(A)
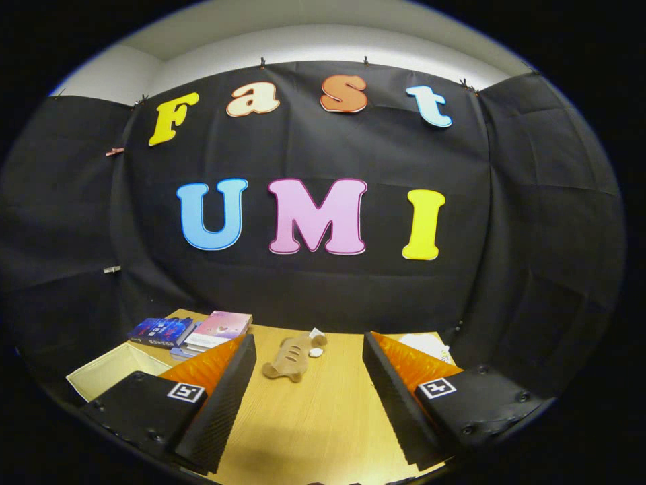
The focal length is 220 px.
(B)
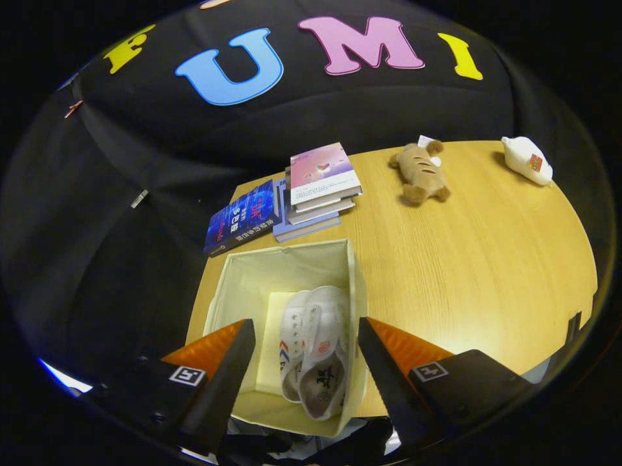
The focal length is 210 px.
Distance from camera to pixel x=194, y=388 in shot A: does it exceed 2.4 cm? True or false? true
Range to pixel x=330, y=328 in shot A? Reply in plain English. Around 83 cm.
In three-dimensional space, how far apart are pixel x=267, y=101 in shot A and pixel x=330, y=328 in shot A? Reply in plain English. Looks like 111 cm.
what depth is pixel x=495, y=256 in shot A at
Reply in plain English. Close to 72 cm.
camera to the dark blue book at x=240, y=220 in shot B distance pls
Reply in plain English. Around 54 cm.
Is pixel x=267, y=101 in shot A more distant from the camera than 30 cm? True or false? true
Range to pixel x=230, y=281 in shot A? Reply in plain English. Roughly 84 cm from the viewpoint.
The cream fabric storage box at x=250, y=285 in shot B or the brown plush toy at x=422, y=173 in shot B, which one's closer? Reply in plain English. That would be the cream fabric storage box.
